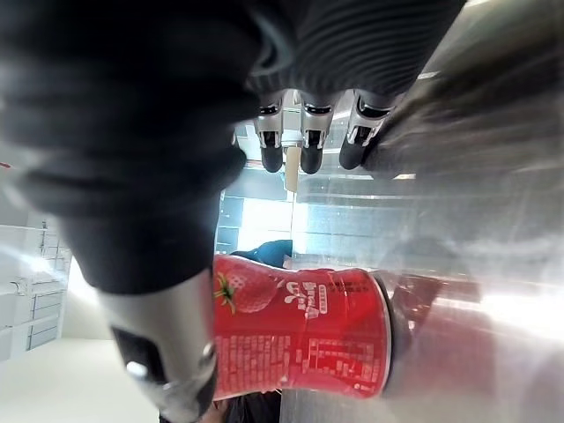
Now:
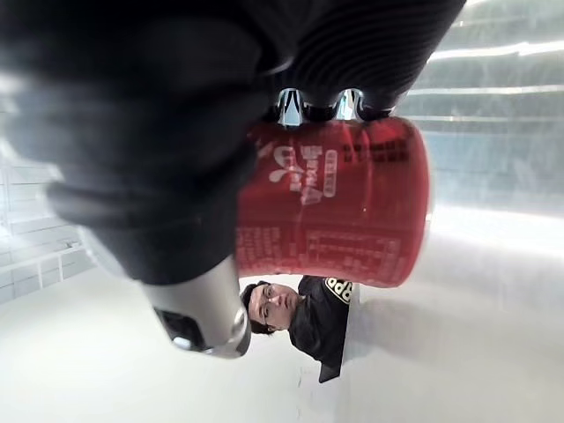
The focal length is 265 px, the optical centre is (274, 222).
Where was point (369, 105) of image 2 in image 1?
on the gripper
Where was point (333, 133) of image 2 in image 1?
moved
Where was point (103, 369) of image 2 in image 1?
out of view
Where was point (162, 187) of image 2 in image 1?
on the gripper
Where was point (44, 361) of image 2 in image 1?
out of view
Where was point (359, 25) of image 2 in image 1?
on the gripper
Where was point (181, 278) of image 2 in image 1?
on the gripper
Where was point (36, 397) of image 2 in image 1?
out of view
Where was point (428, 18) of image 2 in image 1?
on the gripper
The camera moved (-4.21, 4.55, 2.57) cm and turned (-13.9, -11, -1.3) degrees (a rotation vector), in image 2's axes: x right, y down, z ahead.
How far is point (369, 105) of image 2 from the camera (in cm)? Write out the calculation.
In image 1: it moves with the camera, so can't triangulate
Depth ≈ 9.5 cm
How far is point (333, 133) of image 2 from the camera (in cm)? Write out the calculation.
In image 1: it moved, so can't triangulate
Depth ≈ 9.5 cm
